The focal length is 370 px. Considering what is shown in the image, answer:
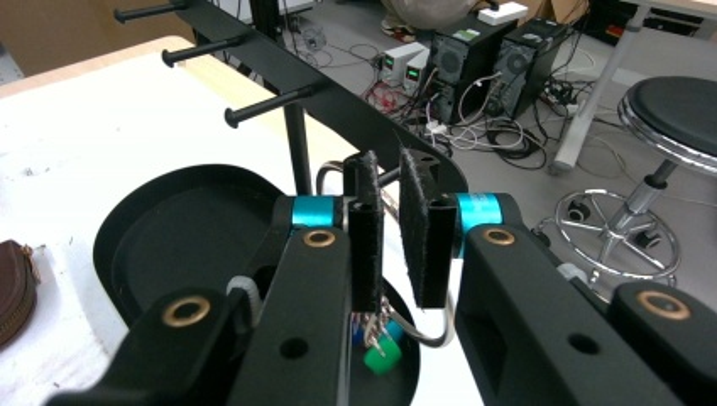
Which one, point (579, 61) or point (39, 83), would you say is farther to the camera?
point (579, 61)

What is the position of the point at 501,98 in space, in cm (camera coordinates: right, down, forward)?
(61.6, -44.5, 157.7)

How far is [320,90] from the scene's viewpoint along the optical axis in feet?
0.543

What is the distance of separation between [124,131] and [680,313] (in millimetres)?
522

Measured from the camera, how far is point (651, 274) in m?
1.083

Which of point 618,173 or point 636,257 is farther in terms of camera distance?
point 618,173

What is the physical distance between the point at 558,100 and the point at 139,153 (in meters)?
1.803

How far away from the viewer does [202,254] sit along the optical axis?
32.3 centimetres

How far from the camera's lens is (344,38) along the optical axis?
218.5 cm

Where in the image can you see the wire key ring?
(421,337)

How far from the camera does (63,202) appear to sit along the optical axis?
363mm

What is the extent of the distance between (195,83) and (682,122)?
0.886 metres

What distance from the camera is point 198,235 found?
1.102 feet

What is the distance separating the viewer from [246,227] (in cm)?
34.5

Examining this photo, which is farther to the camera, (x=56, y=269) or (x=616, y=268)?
(x=616, y=268)

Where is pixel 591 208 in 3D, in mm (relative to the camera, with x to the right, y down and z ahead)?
(803, 23, 1261)

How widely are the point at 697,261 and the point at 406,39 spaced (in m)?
1.695

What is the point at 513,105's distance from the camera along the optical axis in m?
1.556
